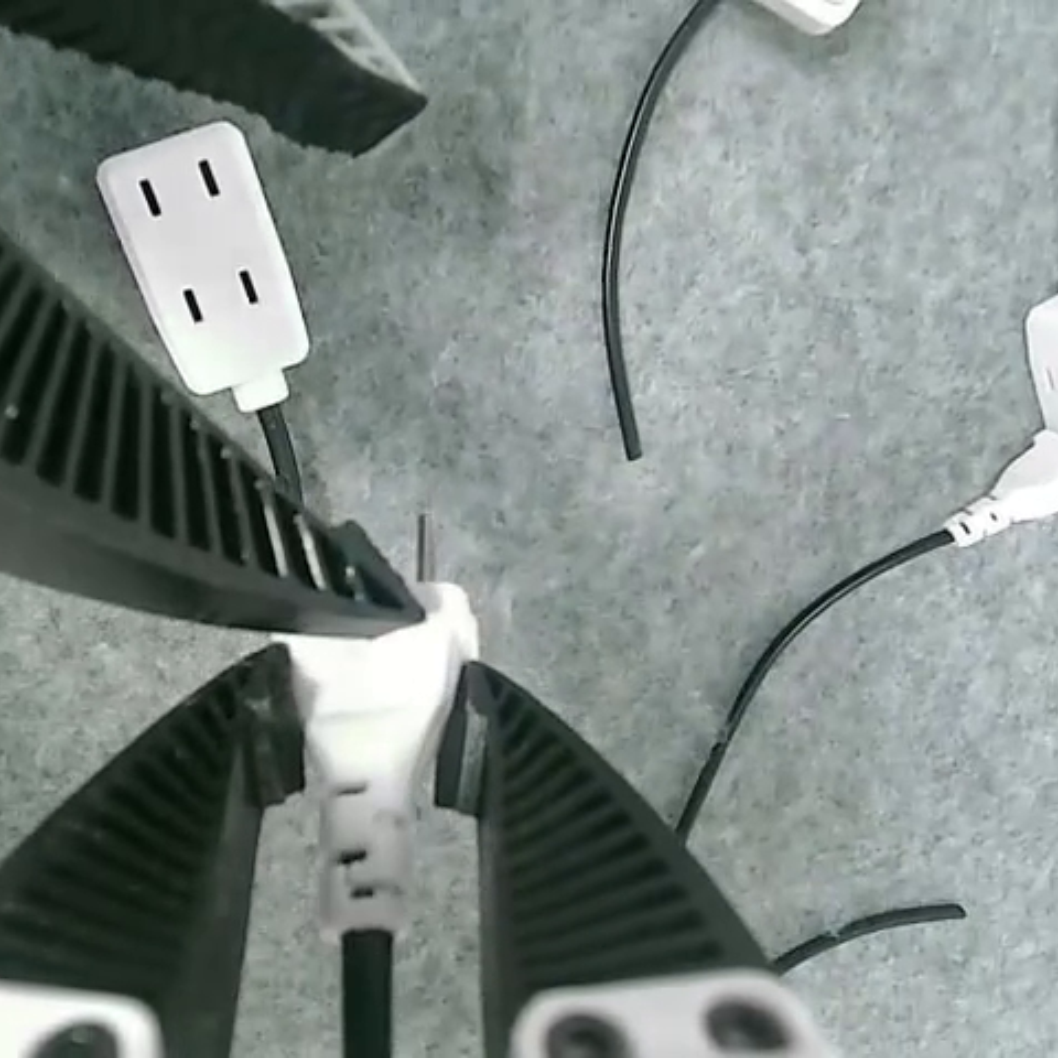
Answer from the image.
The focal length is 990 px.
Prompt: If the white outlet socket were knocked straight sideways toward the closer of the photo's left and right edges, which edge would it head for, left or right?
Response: Left.

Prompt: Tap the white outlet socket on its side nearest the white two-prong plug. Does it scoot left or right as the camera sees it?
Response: Left.

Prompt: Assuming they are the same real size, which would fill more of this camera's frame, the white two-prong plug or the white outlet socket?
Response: The white two-prong plug.

